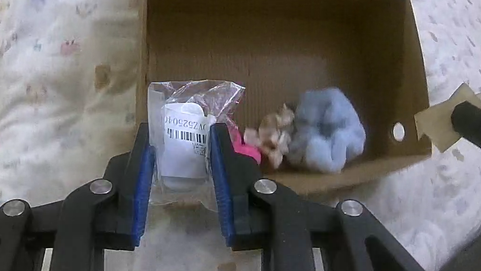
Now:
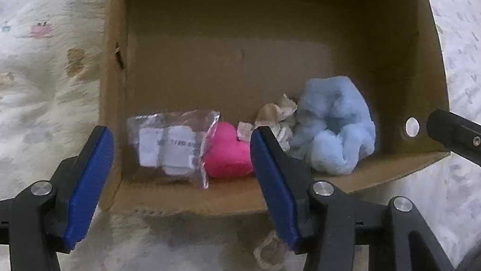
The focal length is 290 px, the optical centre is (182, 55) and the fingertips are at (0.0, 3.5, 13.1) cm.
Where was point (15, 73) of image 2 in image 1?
[48, 87]
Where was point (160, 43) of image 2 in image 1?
[176, 61]
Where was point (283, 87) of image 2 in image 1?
[284, 98]
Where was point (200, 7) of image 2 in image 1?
[211, 27]
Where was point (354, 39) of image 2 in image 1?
[348, 53]
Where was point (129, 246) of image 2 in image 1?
[154, 233]
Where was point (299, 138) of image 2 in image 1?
[296, 143]
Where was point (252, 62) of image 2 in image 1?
[258, 76]
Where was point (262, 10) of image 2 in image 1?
[266, 29]
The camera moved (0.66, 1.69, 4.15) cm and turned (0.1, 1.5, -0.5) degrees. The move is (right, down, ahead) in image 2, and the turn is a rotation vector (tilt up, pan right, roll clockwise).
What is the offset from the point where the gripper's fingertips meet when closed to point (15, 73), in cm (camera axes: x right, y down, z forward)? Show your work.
In image 1: (48, 87)
Lens distortion: too large to triangulate
Depth by eye ≈ 24.4 cm
Right of the camera ≈ -15.9 cm
Down from the camera ≈ 1.7 cm
From the fingertips = (right, down, depth) - fingertips = (-15.9, 1.7, 24.4) - (0.0, 3.5, 13.1) = (-15.9, -1.8, 11.3) cm
Between the fingers? no
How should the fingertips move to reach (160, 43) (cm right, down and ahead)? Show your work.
In image 1: (176, 61)
Lens distortion: small
Corrected for the turn = (176, 61) rotated by (-0.1, -1.5, 0.5) degrees = (168, 61)
Parallax in y = 61 - 43 = 18 px
Pixels from centre = 61 - 55 = 6 px
Depth = (focal length * move down - pixels from centre * move ahead) / parallax = (290 * 1.69 - 6 * 4.15) / 18 = (490.1 - 24.9) / 18 = 465.2 / 18 = 25.8 cm
Right of the camera = (x - centre x) * depth / focal length = (160 - 182) * 25.8 / 290 = -2.0 cm
Down from the camera = (y - centre y) * depth / focal length = (43 - 55) * 25.8 / 290 = -1.1 cm
From the fingertips = (right, down, depth) - fingertips = (-2.0, -1.1, 25.8) - (0.0, 3.5, 13.1) = (-2.0, -4.6, 12.7) cm
Between the fingers? no
